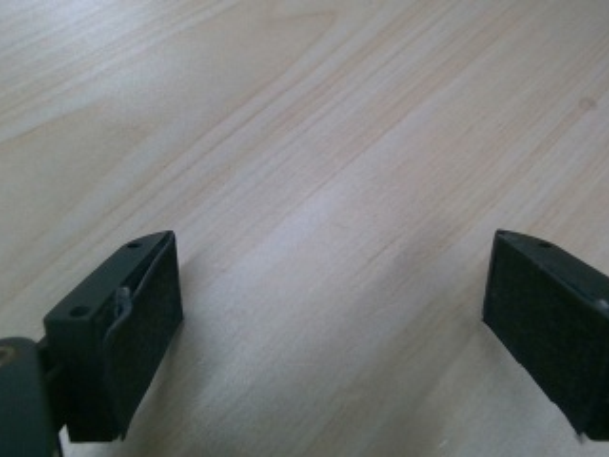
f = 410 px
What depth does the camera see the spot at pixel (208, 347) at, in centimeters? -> 10.4 centimeters
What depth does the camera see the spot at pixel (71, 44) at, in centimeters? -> 13.6 centimeters
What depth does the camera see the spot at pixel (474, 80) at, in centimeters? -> 14.6 centimeters
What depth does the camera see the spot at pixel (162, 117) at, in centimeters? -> 12.9 centimeters
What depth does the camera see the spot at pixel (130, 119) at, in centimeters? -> 12.7 centimeters
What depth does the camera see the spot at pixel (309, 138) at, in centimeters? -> 13.0 centimeters
